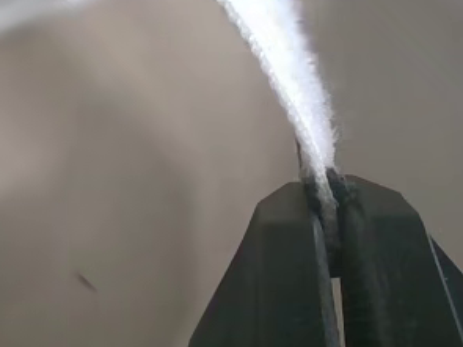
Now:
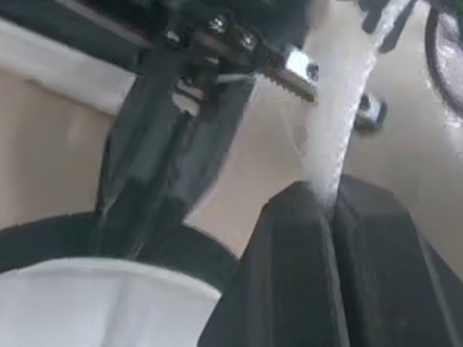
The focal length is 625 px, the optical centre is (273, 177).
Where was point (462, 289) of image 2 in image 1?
on the gripper
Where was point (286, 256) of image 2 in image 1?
on the gripper
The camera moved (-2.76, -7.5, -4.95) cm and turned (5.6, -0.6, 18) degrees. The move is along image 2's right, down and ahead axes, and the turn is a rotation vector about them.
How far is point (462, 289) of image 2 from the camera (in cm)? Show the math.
Match in image 1: it moves with the camera, so can't triangulate
Depth ≈ 6.8 cm
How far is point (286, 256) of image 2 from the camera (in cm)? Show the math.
Match in image 1: it moves with the camera, so can't triangulate
Depth ≈ 6.8 cm
